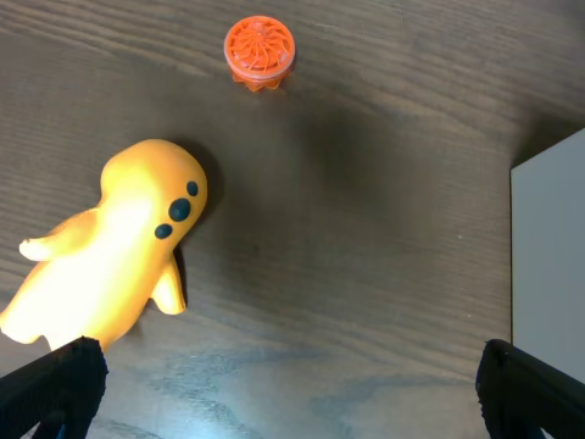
As for point 127,270 and the small orange ribbed disc @ 258,53, the farther away is the small orange ribbed disc @ 258,53.
The straight-line distance between the desk @ 382,182 and point 255,55 is 131 millimeters.
In this image, the depth of point 255,55 is roughly 285 millimeters.
Measured in 3D, the distance from point 48,266 to the small orange ribbed disc @ 258,53 is 196 millimeters.
From the lens, the desk @ 382,182 is about 296 millimeters away.
